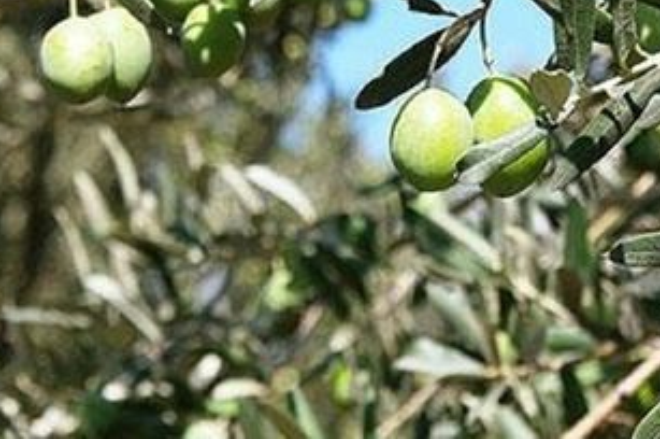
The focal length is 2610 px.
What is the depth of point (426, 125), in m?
0.527
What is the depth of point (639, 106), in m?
0.544
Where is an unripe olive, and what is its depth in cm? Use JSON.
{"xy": [506, 119], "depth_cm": 53.4}
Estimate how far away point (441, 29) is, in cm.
55.8
